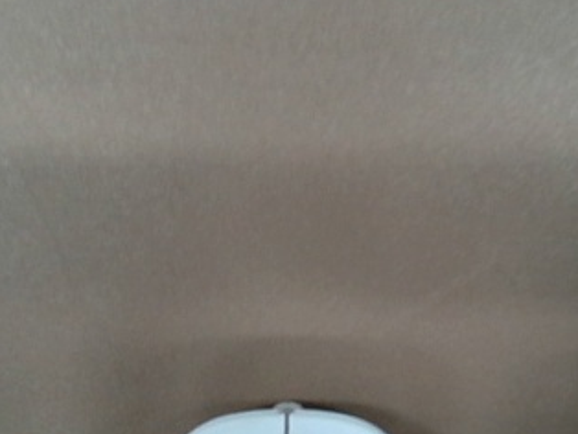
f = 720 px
Operator: How far into the scene is the point at [234, 162], counting from the camera? Roughly is fine.
Robot: The z-distance from the camera to the point at [234, 162] is 14 centimeters.
Operator: Estimate the camera's range to the point at [499, 83]. Roughly is fine.
Robot: From the lens, the point at [499, 83] is about 14 centimeters away.
Operator: depth from camera for the point at [468, 74]
Roughly is fine.
Robot: The depth at the point at [468, 74] is 14 centimeters.
Operator: Say the depth of the point at [34, 243]. Roughly is fine.
Robot: The photo places the point at [34, 243] at a depth of 15 centimeters.
Operator: How far away from the viewer does the point at [150, 190] sit? Roughly is fine.
Robot: Measured from the camera, the point at [150, 190] is 14 centimeters away.
